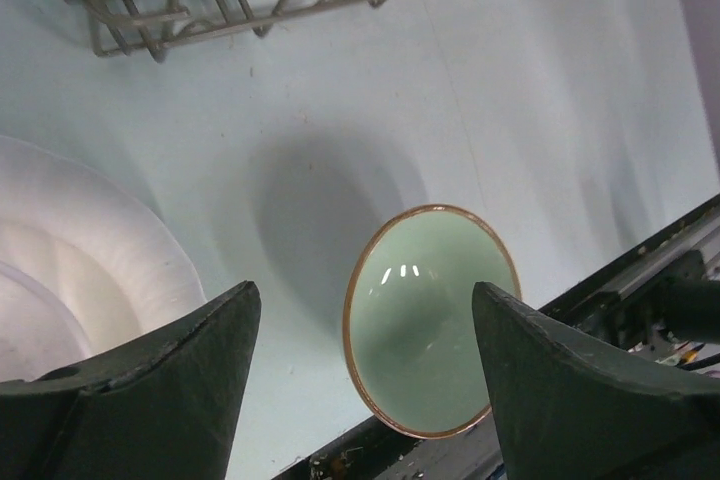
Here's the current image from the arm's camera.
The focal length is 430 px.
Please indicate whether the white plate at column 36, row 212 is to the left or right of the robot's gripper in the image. left
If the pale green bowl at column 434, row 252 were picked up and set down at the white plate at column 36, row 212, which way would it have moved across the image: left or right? left
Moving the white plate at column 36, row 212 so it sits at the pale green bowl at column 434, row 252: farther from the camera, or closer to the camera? farther
